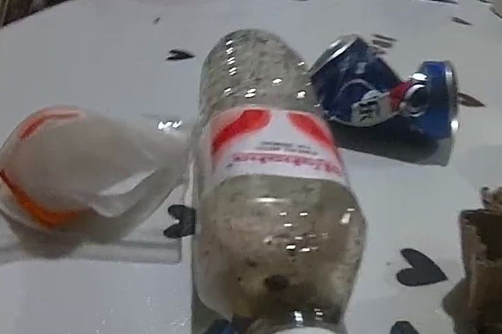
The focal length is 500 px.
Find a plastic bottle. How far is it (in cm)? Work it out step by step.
Location: (277, 190)
Opposite edges: (194, 229), (367, 225)
Size in pixels = √((367 - 194)² + (229 - 225)²) = 173 px
Actual size ≈ 6.1 cm
Distance = focal length · actual size / size in pixels = 500 · 6.1 / 173 = 17.6 cm
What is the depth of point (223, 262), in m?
0.16
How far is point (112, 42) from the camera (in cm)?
40.5
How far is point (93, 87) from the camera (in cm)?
33.5
